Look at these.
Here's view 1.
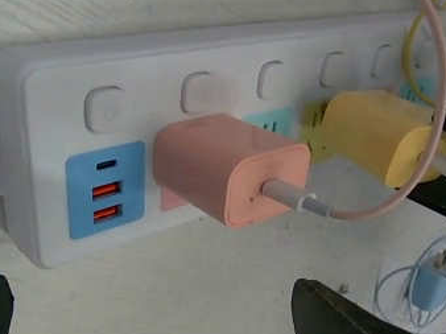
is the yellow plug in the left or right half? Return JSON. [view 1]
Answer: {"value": "right"}
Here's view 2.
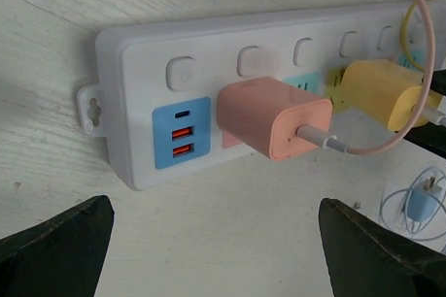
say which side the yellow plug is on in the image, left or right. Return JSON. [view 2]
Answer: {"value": "right"}
